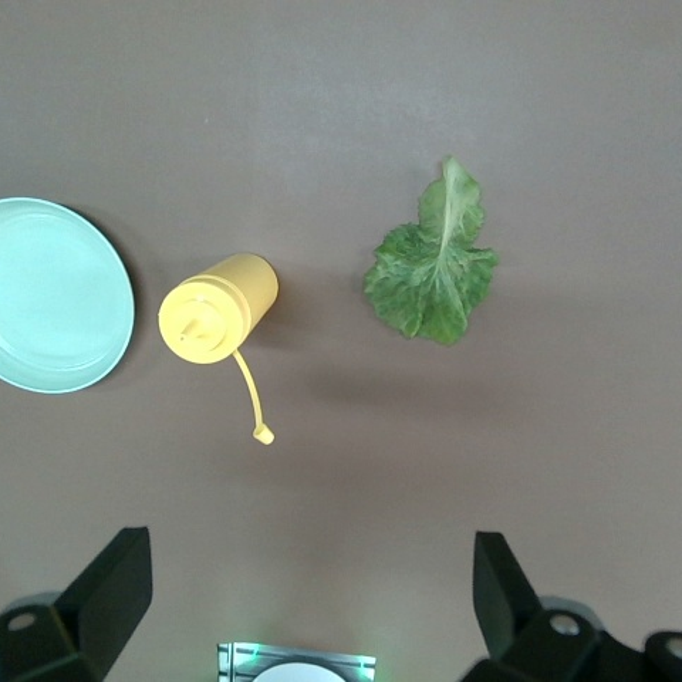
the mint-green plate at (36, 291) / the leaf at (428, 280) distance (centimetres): 40
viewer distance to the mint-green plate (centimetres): 56
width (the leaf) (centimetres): 14
